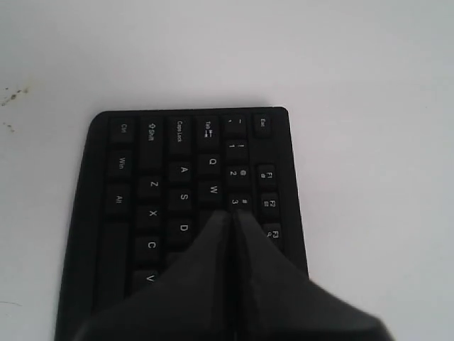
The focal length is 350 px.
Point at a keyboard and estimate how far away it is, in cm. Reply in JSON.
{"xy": [158, 170], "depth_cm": 22.4}
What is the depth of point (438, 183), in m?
0.25
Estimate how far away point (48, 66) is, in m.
0.27
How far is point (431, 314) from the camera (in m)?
0.22
